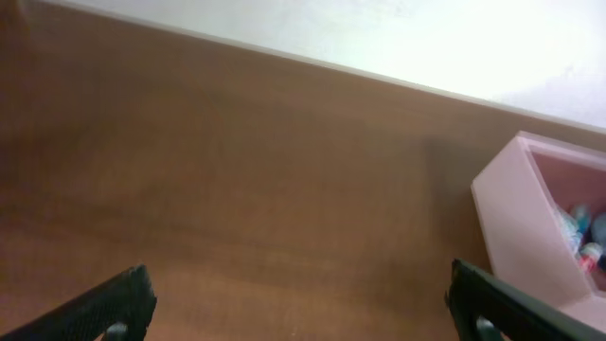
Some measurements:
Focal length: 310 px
Distance, the point at x=202, y=281 to the point at x=401, y=24?
[A] 42 in
[B] 19 in
[C] 9 in
-> B
How far is the point at x=22, y=135 from where the picture was taken?
[A] 9 in
[B] 13 in
-> B
Is the point at x=401, y=24 at less than 30 in from the camera?
[A] Yes
[B] No
-> A
Distance from camera to the point at x=374, y=42: does it exceed 50 in?
[A] No
[B] Yes
-> A
